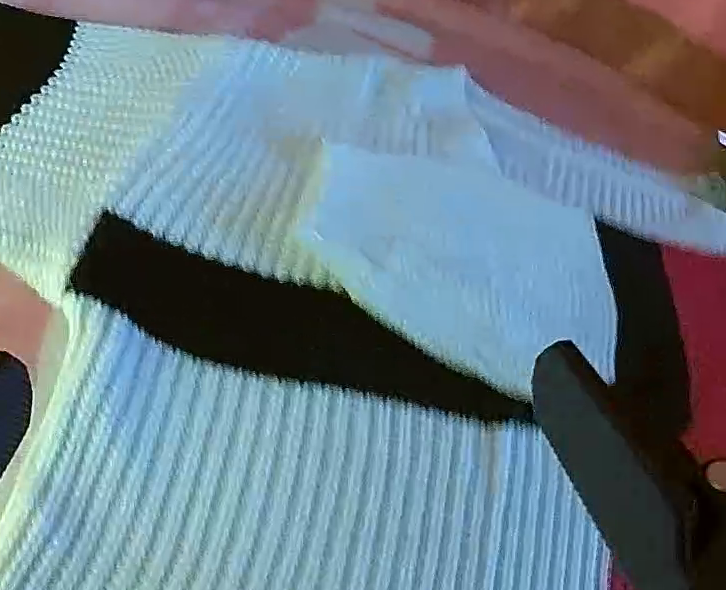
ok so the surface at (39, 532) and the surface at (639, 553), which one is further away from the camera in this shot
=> surface at (39, 532)
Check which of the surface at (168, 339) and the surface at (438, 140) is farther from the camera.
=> surface at (438, 140)
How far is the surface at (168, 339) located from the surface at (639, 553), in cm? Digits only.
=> 19.1
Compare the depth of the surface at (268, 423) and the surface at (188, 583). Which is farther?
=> surface at (268, 423)
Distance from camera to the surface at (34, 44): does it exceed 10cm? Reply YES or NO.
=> YES
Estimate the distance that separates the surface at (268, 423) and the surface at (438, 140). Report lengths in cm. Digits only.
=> 18.5
